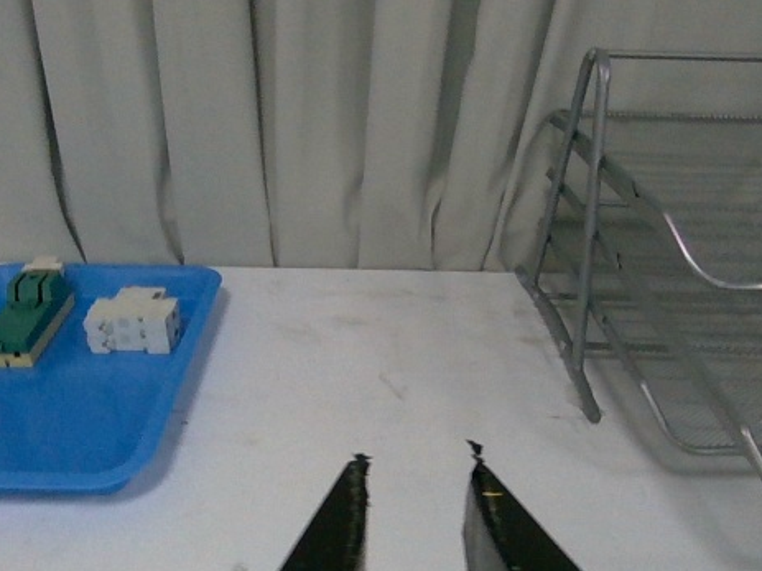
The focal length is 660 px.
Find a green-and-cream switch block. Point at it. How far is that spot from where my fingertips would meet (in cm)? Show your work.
Where the fingertips would meet: at (405, 462), depth ≈ 10.2 cm
Green-and-cream switch block: at (27, 311), depth ≈ 59.7 cm
Ahead = object depth - fingertip depth = 59.7 - 10.2 = 49.5 cm
Right of the fingertips ≈ -30.2 cm
Down from the fingertips ≈ -3.2 cm
Straight-line distance = √(ahead² + right² + down²) = √(49.5² + (-30.2)² + (-3.2)²) = 58.1 cm
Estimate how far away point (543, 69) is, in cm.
61.8
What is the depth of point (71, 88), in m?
0.629
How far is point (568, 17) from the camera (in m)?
0.591
